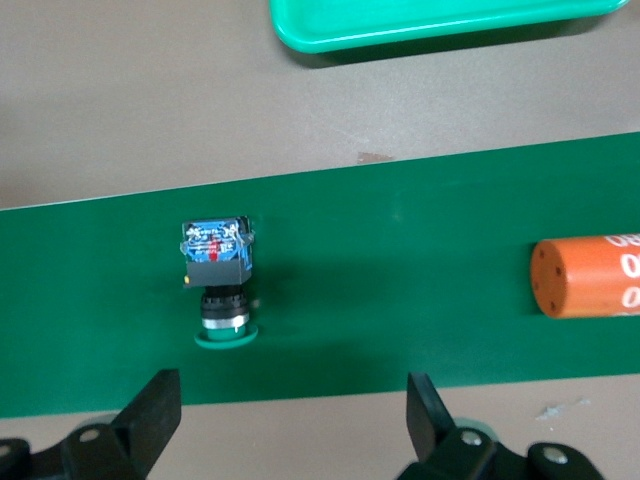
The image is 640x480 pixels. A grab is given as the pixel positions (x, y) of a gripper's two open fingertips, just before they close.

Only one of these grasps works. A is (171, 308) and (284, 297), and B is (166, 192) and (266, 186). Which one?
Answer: A

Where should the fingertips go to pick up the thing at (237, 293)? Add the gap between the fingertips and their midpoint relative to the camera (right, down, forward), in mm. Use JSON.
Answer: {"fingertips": [[179, 280], [269, 279]], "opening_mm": 59, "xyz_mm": [-63, 24, 247]}

